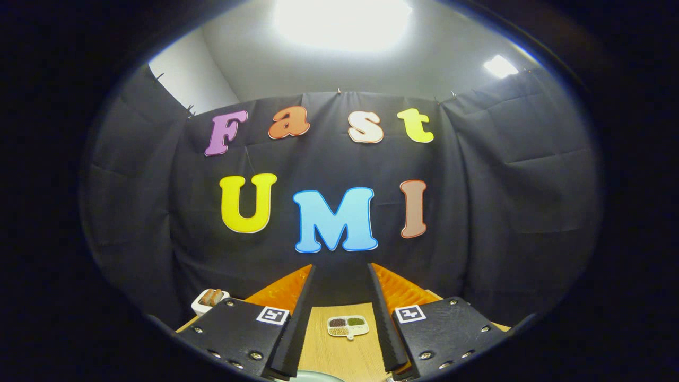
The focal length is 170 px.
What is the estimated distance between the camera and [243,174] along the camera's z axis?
2.098 feet

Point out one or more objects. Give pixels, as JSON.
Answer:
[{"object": "plate", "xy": [312, 376]}, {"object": "small white divided dish", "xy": [347, 326]}, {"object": "wooden table", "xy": [339, 356]}, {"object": "white container", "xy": [208, 301]}]

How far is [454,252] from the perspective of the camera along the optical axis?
0.70 metres

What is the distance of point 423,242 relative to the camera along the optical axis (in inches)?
27.92

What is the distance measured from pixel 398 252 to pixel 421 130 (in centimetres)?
68.3

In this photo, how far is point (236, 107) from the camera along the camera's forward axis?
0.65m

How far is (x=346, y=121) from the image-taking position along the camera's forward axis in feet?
2.33

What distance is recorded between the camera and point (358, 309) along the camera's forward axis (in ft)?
2.15

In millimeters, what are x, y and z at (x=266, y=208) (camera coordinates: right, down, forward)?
(-315, 70, 640)

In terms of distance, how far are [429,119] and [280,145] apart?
778mm

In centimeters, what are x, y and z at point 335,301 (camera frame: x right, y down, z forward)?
(-4.3, 59.2, 66.0)

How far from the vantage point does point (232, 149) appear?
64.0 centimetres

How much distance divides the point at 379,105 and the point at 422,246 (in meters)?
0.82

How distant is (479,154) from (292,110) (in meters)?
0.94

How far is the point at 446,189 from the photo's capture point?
0.72 metres
